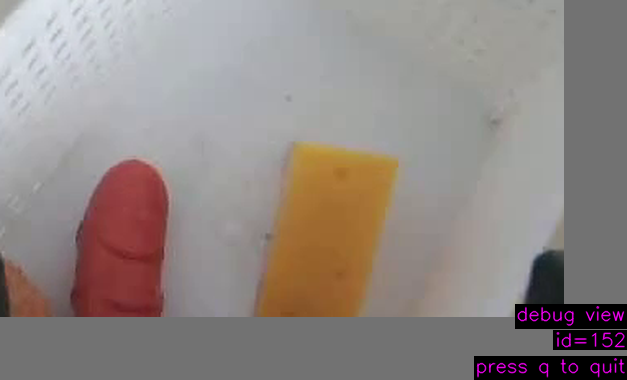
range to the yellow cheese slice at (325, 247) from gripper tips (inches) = 5.2
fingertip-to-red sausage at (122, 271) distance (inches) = 5.4
